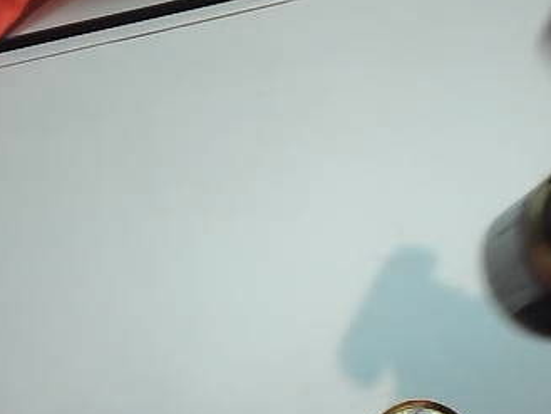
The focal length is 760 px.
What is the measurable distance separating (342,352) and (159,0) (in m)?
0.319

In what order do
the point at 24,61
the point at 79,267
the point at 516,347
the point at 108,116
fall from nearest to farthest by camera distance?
the point at 516,347
the point at 79,267
the point at 108,116
the point at 24,61

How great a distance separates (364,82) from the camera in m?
0.529

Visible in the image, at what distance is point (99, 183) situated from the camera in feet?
1.617

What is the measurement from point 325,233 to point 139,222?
115 mm

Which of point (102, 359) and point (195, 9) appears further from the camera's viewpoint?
point (195, 9)

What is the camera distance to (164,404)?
16.03 inches

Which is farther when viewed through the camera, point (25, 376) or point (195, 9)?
point (195, 9)

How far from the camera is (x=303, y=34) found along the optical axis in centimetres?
56.1

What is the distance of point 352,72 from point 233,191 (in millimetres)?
129

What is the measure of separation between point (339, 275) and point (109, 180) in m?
0.162

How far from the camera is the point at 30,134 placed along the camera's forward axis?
52.0 cm

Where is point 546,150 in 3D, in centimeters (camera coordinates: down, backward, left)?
(-3.7, -48.6, -17.7)

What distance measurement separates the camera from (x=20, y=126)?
52.4cm

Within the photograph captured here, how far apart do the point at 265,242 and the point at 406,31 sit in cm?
20.7

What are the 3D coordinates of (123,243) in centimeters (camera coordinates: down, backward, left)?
(2.2, -46.6, 9.2)

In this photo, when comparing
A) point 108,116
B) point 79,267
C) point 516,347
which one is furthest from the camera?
point 108,116

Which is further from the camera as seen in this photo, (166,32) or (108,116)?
(166,32)

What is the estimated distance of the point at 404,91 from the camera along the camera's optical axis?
522 mm

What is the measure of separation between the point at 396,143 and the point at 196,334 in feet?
0.593

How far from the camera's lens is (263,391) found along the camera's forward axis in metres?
0.408

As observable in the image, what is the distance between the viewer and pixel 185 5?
58.4 cm

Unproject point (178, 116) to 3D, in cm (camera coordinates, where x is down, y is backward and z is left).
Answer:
(-6.2, -52.1, 6.6)
